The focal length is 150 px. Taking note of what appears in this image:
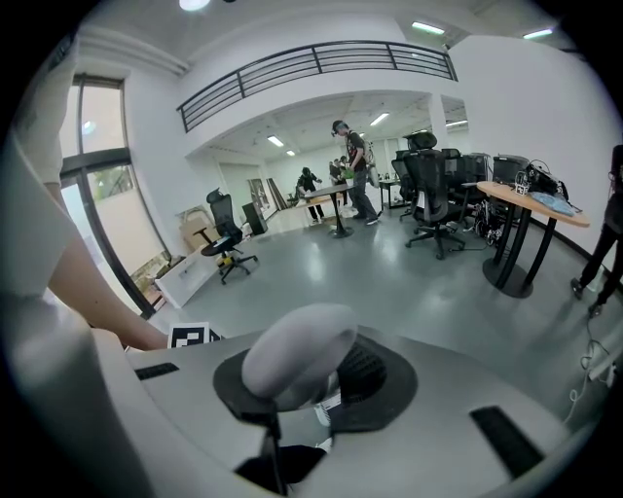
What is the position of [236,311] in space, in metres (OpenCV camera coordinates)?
(-0.840, 0.684, 1.422)

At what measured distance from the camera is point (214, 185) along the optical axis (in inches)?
142.40

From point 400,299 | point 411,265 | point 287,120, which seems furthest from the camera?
point 287,120

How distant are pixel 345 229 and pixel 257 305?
6.087 ft

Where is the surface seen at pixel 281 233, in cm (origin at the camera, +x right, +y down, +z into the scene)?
(-76.1, -36.9, 349.5)

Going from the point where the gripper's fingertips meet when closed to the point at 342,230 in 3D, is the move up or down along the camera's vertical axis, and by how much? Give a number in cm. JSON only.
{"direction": "up", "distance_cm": 37.9}

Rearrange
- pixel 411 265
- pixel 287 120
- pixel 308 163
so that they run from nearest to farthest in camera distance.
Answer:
pixel 411 265
pixel 287 120
pixel 308 163

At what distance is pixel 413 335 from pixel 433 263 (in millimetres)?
889

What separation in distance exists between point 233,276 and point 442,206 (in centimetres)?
283.4

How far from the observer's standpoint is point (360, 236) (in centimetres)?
225.5

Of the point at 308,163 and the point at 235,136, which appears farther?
the point at 308,163

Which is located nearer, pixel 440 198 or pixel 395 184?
pixel 440 198

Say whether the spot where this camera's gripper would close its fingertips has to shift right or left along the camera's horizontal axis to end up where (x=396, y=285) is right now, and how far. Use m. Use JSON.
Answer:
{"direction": "right", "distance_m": 0.753}

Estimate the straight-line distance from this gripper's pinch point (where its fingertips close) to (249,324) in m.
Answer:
1.422

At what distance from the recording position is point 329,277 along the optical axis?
1.558 meters

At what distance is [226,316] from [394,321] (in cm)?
160.7

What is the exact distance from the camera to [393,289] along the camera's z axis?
1163mm

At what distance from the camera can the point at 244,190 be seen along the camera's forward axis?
519.2cm

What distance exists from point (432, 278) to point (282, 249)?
7.396ft

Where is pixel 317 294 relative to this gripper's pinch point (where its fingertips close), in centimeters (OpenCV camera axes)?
(5.1, 38.2, 126.8)

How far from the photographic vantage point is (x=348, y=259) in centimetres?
178.6

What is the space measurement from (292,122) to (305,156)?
2519mm

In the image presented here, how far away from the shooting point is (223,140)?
10.605 ft

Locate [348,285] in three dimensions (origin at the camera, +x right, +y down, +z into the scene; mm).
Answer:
(344, 351, 1368)

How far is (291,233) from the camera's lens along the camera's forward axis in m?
3.300

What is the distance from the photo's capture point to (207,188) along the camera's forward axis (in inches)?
131.63
